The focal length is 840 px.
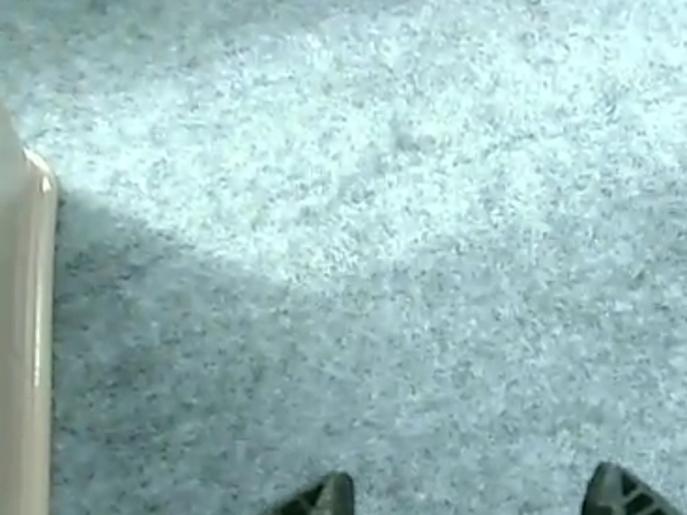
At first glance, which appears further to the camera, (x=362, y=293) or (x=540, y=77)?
(x=540, y=77)

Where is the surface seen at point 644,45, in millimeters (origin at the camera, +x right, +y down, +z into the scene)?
(91, -64, 252)

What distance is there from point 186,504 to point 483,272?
8.9 cm

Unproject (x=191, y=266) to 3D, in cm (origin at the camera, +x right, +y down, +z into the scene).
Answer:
(-3.6, 0.2, 20.9)

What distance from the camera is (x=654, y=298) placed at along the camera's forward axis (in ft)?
0.677

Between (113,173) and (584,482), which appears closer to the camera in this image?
(584,482)

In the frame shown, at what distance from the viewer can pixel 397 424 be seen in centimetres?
18.8

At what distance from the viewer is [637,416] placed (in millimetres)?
190

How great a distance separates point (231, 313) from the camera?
202 millimetres

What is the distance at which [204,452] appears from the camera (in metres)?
0.184

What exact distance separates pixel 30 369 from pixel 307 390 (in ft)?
0.198

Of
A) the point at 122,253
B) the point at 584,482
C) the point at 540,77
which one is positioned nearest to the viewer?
the point at 584,482

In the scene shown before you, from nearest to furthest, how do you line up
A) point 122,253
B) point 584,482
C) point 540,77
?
1. point 584,482
2. point 122,253
3. point 540,77

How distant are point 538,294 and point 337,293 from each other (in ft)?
0.163

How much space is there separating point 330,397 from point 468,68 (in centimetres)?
10.9

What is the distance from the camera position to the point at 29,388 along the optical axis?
0.190 metres

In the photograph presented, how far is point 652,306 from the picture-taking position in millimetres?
205

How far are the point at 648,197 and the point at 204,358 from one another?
0.124 metres

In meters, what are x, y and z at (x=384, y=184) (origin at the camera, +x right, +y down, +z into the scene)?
(0.011, -0.019, 0.223)

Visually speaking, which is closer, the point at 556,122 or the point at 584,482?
the point at 584,482

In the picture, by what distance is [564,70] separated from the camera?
24.6cm

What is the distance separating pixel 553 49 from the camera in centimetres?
25.0

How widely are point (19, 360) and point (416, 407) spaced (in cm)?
8.7
